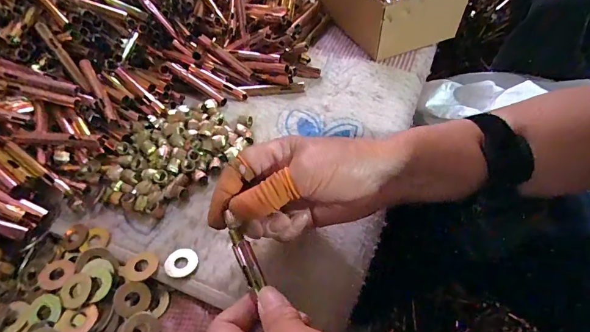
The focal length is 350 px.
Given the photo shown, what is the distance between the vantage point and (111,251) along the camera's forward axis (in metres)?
0.281

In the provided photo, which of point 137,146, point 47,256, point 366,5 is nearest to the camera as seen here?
point 47,256

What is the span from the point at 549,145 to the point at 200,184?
28.1cm

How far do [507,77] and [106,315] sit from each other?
589mm

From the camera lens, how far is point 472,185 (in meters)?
0.257

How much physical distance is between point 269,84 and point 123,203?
0.692ft

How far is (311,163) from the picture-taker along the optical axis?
0.230 metres

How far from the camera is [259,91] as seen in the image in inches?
16.73

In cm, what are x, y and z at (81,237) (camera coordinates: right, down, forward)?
(-17.9, 6.0, 29.6)

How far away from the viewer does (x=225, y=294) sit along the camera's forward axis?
25.3cm

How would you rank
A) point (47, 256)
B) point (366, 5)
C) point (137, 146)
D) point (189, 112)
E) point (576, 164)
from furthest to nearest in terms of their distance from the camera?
point (366, 5), point (189, 112), point (137, 146), point (47, 256), point (576, 164)

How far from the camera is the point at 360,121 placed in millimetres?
379

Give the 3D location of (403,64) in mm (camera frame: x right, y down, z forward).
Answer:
(139, -130, 449)

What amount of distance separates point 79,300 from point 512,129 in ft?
1.110

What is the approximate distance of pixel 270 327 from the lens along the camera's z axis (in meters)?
0.196

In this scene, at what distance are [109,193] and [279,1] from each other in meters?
0.372

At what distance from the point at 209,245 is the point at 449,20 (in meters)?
0.397

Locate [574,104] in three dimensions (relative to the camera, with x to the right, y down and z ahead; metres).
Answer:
(0.210, -0.047, 0.263)

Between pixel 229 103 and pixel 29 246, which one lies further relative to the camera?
pixel 229 103

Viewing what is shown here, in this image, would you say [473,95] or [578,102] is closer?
[578,102]

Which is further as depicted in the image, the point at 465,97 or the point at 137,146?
the point at 465,97

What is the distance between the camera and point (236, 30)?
46.9 cm

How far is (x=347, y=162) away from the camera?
231 millimetres
